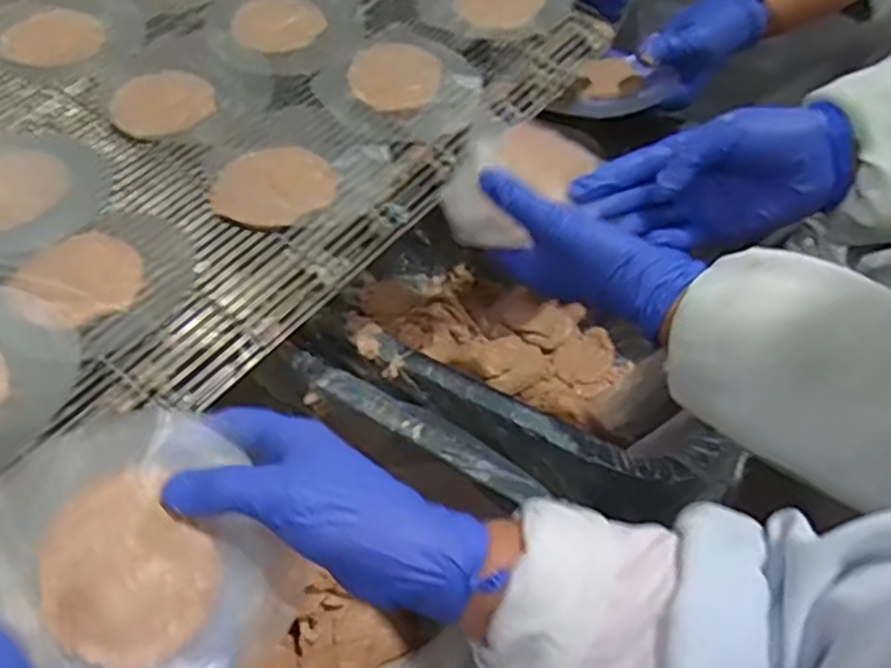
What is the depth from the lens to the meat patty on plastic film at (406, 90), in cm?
55.3
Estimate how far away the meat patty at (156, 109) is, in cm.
54.3
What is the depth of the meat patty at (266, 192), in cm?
49.9
